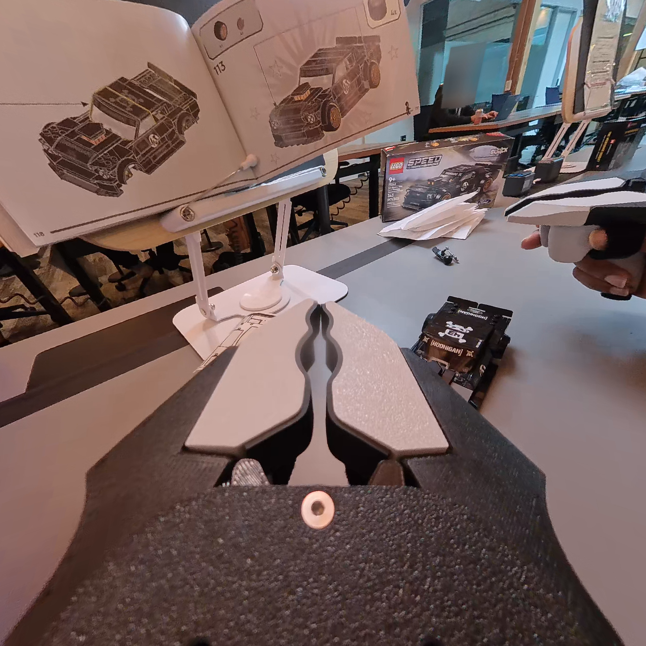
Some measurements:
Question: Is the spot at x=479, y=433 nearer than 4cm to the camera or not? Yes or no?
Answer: No

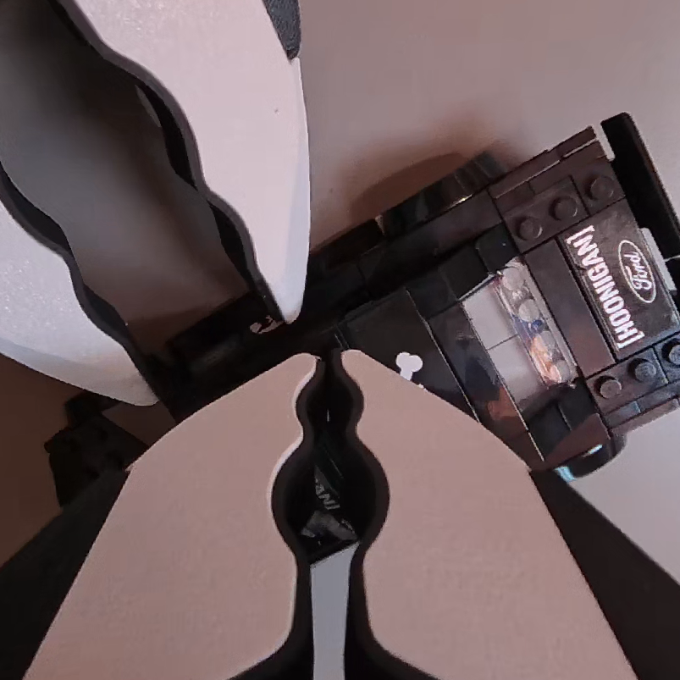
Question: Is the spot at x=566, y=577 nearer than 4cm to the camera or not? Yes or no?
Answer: No

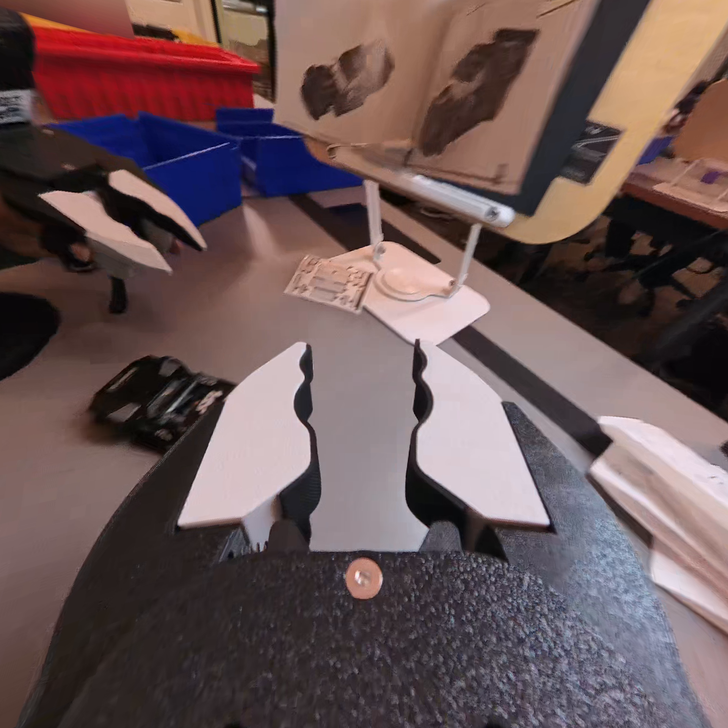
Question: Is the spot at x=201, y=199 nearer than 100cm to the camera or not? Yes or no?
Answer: Yes

